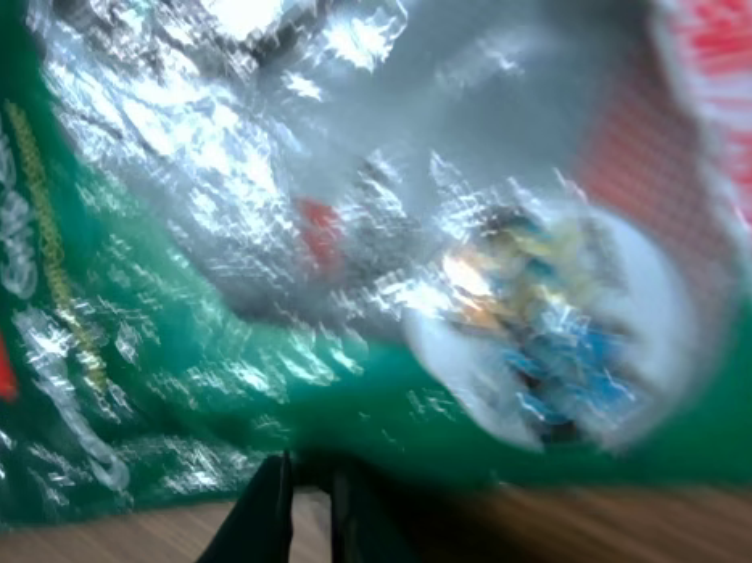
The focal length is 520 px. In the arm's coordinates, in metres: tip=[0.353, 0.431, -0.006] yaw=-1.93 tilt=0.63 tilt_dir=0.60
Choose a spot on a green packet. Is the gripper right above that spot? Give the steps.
Green packet: at (102, 394)
Spot straight below the gripper: (315, 477)
Error right in the picture ≈ -0.054 m
Error up in the picture ≈ 0.008 m
Picture right, in the arm's axes = (cos(yaw), sin(yaw)) = (cos(-1.93), sin(-1.93)) = (-0.352, -0.936)
Picture up, in the arm's axes = (-sin(yaw), cos(yaw)) = (0.936, -0.352)
Move = error right · picture right + error up · picture up = -0.054 · (-0.352, -0.936) + 0.008 · (0.936, -0.352) = (0.026, 0.048) m
Goal = tip + move = (0.353, 0.431) + (0.026, 0.048) = (0.379, 0.479) m
Distance to move = √(0.026² + 0.048²) = 0.055 m
Lined up (within 0.02 m)? 0.055 ≥ 0.02, so no
